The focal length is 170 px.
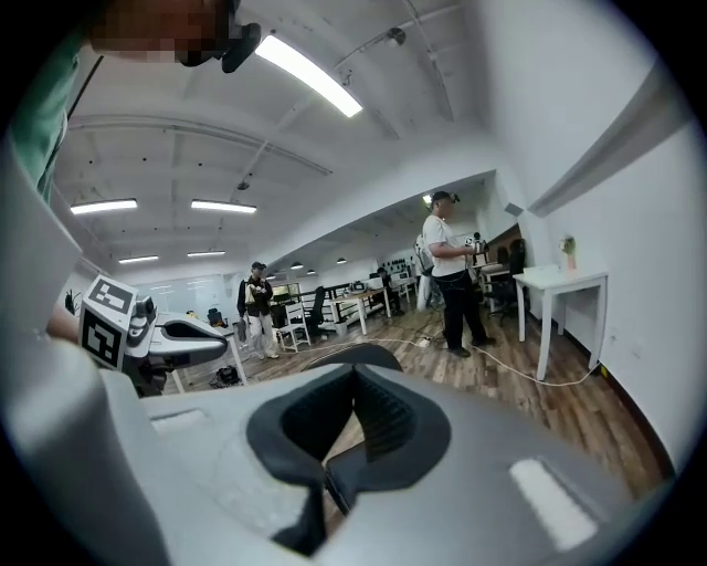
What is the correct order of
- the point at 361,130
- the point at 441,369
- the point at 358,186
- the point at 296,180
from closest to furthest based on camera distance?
the point at 441,369, the point at 361,130, the point at 358,186, the point at 296,180

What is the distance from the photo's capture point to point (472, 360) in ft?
4.738

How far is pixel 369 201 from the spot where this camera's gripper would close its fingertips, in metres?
3.220

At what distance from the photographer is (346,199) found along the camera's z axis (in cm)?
318.7

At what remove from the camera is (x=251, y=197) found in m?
3.664

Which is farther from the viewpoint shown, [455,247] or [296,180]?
[296,180]

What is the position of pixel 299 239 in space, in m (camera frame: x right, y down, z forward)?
(-1.433, -1.129, 4.147)

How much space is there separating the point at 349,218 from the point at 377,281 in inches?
61.12

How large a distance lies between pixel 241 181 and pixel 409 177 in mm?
2801

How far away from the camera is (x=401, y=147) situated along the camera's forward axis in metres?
2.359

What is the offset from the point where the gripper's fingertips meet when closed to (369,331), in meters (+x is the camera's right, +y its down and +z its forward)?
(0.314, 0.952, 3.217)

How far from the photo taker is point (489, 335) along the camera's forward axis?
1.810 m

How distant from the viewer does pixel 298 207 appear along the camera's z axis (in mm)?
4008

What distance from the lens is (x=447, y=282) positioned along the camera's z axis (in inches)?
62.14

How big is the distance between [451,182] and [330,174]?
8.222 feet

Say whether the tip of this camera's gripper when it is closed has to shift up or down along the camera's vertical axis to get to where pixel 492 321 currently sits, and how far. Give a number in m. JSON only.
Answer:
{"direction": "down", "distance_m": 0.572}

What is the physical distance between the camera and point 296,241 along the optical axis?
4242mm

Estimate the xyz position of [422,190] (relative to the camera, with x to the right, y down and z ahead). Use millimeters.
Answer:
(1082, -1462, 2337)

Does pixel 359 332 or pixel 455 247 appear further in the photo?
pixel 359 332

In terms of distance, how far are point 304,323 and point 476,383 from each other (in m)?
2.845

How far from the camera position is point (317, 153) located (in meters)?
2.640

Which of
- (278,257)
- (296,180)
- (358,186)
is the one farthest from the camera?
(278,257)

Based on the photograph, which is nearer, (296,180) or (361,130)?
(361,130)

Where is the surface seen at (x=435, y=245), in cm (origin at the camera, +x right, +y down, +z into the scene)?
(78.7, -35.3, 149.2)

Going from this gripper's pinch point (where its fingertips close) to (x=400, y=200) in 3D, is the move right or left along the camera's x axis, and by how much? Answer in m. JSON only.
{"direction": "right", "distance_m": 0.780}

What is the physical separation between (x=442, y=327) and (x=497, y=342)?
3.371 ft

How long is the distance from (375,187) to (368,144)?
901 millimetres
